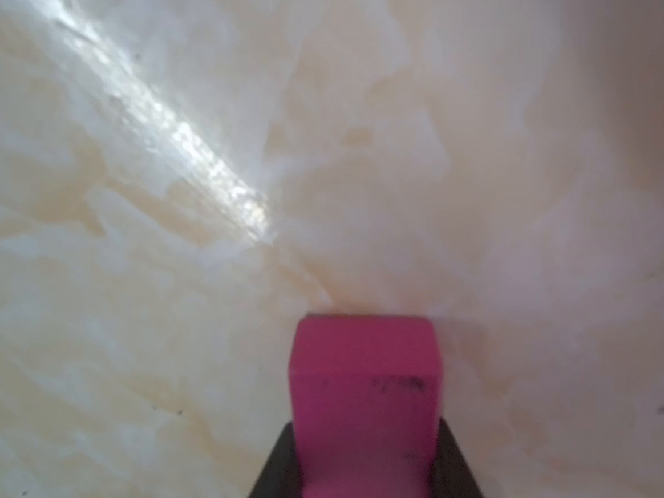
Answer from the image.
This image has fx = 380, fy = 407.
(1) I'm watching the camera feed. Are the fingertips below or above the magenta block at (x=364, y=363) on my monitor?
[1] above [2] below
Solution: 2
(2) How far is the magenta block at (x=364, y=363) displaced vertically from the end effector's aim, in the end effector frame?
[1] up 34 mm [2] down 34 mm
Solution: 1
